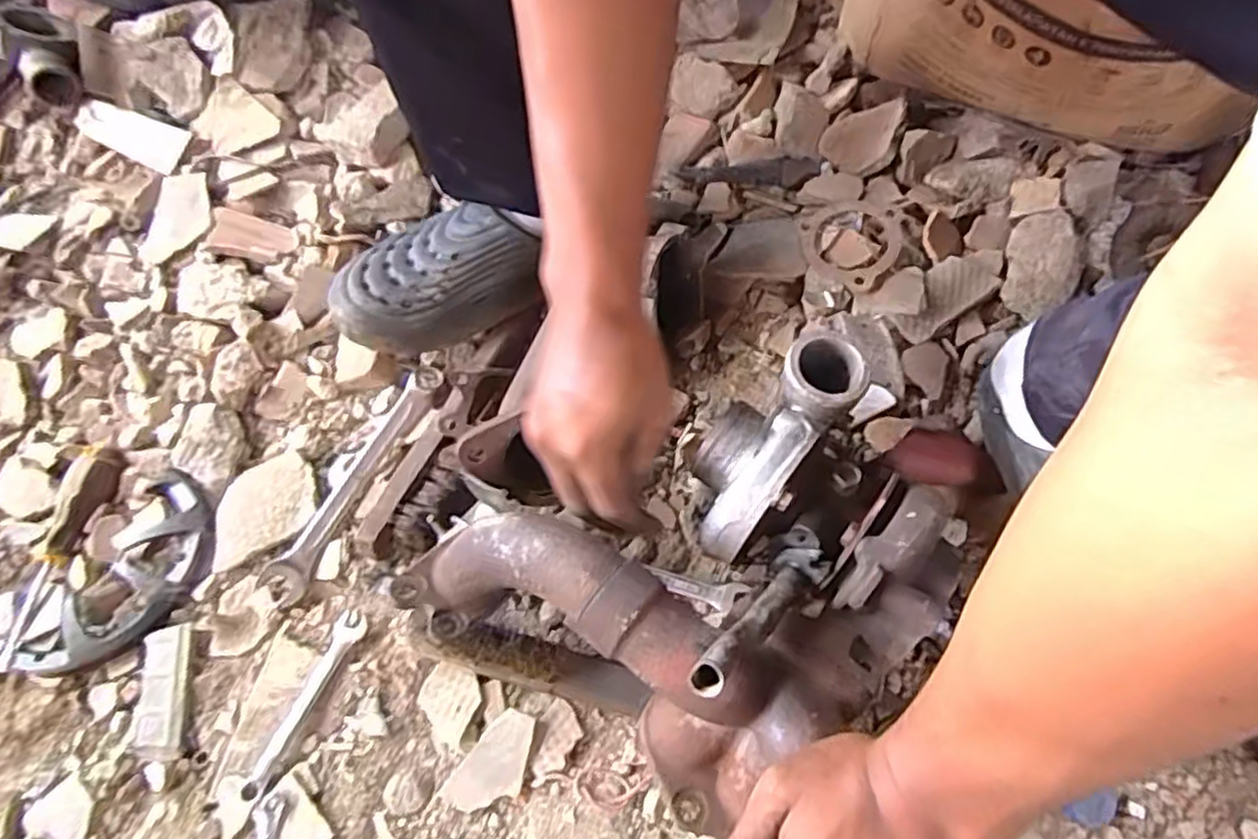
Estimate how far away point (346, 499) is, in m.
0.564
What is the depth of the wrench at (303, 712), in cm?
49.3
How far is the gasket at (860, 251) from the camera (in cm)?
62.7
